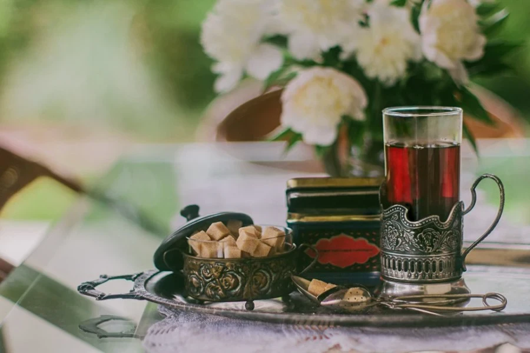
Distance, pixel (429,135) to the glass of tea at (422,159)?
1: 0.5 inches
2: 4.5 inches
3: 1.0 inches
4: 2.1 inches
3: 1.0 inches

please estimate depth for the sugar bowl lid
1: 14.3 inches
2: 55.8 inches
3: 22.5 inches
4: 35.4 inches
4: 35.4 inches

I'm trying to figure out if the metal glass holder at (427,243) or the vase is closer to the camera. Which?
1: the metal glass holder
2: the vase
1: the metal glass holder

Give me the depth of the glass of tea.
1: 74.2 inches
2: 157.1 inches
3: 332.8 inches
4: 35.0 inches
4: 35.0 inches

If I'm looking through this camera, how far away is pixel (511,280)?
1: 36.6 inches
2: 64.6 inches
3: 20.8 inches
1: 36.6 inches

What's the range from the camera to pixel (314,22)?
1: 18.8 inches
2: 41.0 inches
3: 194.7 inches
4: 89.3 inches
2: 41.0 inches

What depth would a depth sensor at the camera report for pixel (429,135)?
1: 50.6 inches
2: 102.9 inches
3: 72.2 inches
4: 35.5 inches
4: 35.5 inches

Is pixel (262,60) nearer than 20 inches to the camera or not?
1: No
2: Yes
1: No

